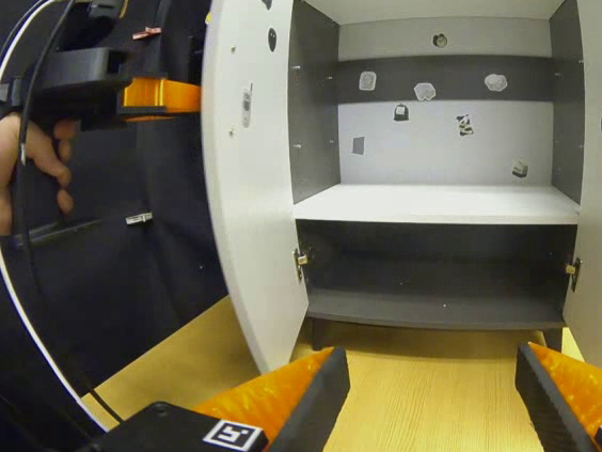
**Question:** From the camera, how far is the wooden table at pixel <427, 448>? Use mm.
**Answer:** 375 mm

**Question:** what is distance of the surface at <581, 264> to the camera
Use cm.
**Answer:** 36.4 cm

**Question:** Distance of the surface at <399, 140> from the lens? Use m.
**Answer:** 0.722 m

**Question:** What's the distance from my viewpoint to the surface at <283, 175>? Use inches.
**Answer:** 21.2 in

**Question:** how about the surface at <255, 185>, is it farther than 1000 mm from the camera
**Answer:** No

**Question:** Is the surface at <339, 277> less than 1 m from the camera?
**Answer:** Yes

